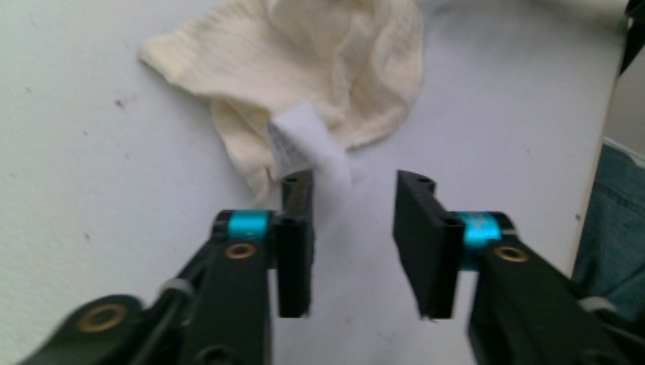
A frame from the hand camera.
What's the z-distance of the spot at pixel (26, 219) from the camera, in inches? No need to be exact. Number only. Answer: 6
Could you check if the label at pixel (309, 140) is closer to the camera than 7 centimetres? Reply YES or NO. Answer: NO
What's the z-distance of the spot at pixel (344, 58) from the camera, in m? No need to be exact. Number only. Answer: 0.19
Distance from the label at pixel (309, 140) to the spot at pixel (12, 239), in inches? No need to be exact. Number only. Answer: 6
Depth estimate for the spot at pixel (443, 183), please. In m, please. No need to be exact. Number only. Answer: 0.19
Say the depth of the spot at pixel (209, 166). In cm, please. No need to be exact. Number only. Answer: 18
